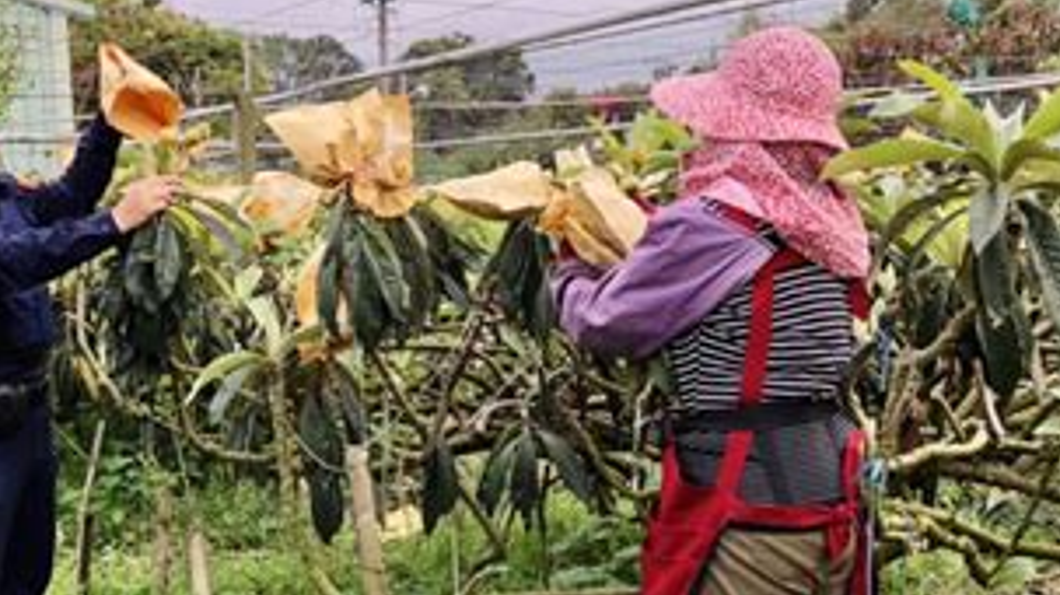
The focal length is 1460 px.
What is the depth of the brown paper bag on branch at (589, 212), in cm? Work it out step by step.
Opposite edges: (555, 186), (634, 248)
True size ~ 16.1 cm
Size in the image = sqrt((634 - 555)**2 + (248 - 186)**2) = 100 px
Distance from the camera = focal length * true size / size in the image = 1460 * 16.1 / 100 = 235.1 cm
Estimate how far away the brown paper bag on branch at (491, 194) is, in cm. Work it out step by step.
Opposite edges: (440, 200), (549, 171)
True size ~ 20.4 cm
Size in the image = sqrt((549 - 440)**2 + (200 - 171)**2) = 113 px
Distance from the camera = focal length * true size / size in the image = 1460 * 20.4 / 113 = 263.6 cm
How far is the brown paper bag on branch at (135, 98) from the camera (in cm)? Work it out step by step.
Opposite edges: (97, 52), (182, 117)
True size ~ 20.3 cm
Size in the image = sqrt((182 - 97)**2 + (117 - 52)**2) = 107 px
Distance from the camera = focal length * true size / size in the image = 1460 * 20.3 / 107 = 277.0 cm
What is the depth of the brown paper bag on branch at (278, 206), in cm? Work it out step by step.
Opposite edges: (239, 200), (322, 200)
True size ~ 15.0 cm
Size in the image = 322 - 239 = 83 px
Distance from the camera = focal length * true size / size in the image = 1460 * 15.0 / 83 = 263.9 cm
